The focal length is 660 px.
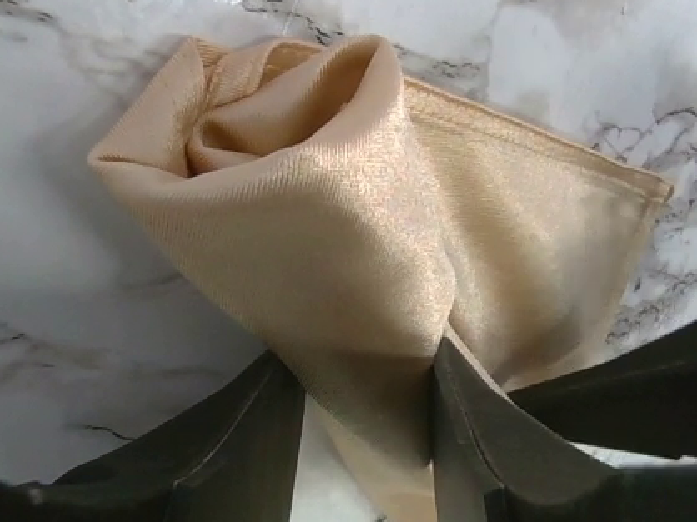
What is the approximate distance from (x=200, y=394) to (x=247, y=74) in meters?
0.067

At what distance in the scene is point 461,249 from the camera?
0.586ft

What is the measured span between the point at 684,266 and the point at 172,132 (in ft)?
0.841

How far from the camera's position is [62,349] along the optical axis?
0.388 ft

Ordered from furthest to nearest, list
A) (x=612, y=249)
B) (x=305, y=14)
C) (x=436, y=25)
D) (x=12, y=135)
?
1. (x=612, y=249)
2. (x=436, y=25)
3. (x=305, y=14)
4. (x=12, y=135)

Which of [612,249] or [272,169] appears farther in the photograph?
[612,249]

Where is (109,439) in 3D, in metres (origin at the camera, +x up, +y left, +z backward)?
(-0.035, 0.047, -0.131)

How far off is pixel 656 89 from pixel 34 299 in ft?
0.651

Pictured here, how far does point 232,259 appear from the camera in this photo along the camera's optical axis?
113 mm

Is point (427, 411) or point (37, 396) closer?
point (37, 396)

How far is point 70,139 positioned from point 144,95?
0.013 meters

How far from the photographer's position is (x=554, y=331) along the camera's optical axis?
0.225 metres

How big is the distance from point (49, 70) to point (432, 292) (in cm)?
7.9

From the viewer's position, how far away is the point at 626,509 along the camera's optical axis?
0.032m

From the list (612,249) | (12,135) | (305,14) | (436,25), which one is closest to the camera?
(12,135)

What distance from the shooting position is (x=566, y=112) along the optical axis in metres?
0.187

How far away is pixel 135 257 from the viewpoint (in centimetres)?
12.0

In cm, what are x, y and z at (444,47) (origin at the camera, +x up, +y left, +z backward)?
(4.9, -2.2, -14.8)

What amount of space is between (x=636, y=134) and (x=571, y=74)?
0.167ft

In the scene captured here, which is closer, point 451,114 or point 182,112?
point 182,112

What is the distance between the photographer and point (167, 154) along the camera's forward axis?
0.113 m

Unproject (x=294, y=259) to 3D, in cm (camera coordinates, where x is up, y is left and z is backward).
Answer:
(0.0, 0.9, -11.3)

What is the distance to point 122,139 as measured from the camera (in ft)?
0.352
